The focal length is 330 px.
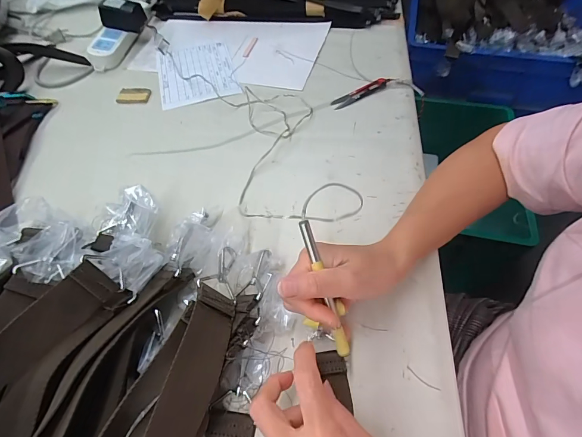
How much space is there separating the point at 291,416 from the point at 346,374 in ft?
0.215

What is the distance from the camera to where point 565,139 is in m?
0.297

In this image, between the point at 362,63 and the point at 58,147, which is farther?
the point at 362,63

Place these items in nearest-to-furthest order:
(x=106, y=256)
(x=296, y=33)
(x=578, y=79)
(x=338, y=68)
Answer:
(x=106, y=256) → (x=338, y=68) → (x=296, y=33) → (x=578, y=79)

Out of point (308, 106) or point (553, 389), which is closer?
point (553, 389)

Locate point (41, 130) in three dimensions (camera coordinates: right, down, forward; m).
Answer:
(-0.417, -0.147, 0.557)

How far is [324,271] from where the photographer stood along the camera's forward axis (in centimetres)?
27.4

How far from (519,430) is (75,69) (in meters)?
0.869

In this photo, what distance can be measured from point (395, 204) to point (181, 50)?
1.812ft

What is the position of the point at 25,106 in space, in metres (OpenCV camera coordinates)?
(-0.450, -0.190, 0.564)

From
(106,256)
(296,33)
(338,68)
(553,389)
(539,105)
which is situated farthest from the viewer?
(539,105)

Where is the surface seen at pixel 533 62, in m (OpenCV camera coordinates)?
(0.797, -0.514, 1.090)

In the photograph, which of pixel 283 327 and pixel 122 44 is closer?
pixel 283 327

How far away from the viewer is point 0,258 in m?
0.311

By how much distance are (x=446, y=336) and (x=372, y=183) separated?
0.209 m

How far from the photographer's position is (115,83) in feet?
2.076

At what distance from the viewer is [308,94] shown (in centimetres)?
57.4

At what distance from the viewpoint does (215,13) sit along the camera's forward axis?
753 mm

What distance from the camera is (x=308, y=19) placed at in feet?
2.423

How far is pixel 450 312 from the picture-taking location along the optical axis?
49.7 centimetres

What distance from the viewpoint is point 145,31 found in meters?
0.694

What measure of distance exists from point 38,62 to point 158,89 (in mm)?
274

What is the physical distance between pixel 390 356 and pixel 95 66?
2.366ft
